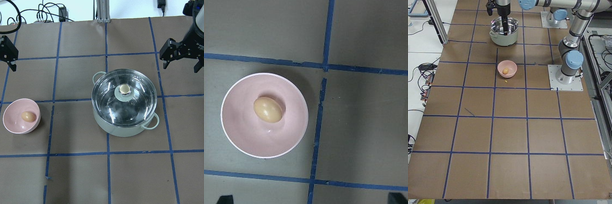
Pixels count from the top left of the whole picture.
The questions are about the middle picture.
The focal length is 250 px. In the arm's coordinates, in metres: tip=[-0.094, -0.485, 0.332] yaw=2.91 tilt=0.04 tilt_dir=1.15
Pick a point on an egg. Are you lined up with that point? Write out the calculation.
Egg: pixel (268, 110)
Going straight down, the gripper lands at: (298, 116)
Gap right in the picture ≈ -0.054 m
Gap up in the picture ≈ 0.012 m
Picture right, in the arm's axes = (cos(yaw), sin(yaw)) = (cos(2.91), sin(2.91)) = (-0.973, 0.230)
Picture up, in the arm's axes = (-sin(yaw), cos(yaw)) = (-0.230, -0.973)
Move = gap right × picture right + gap up × picture up = -0.054 × (-0.973, 0.230) + 0.012 × (-0.230, -0.973) = (0.050, -0.024) m
Goal = tip + move = (-0.094, -0.485) + (0.050, -0.024) = (-0.044, -0.509) m
Distance to move = √(0.050² + (-0.024)²) = 0.055 m
Lined up (within 0.02 m)? 0.055 ≥ 0.02, so no
